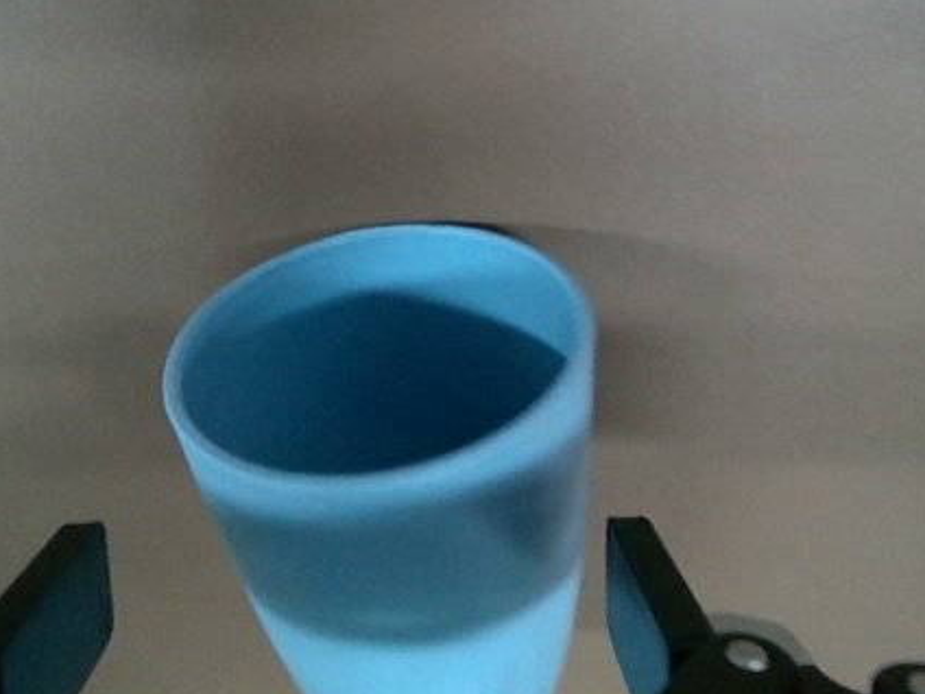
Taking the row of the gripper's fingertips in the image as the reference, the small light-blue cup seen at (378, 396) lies above it.
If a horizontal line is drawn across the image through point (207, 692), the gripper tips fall above it.
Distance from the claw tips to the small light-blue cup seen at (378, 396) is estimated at 1.6 in.
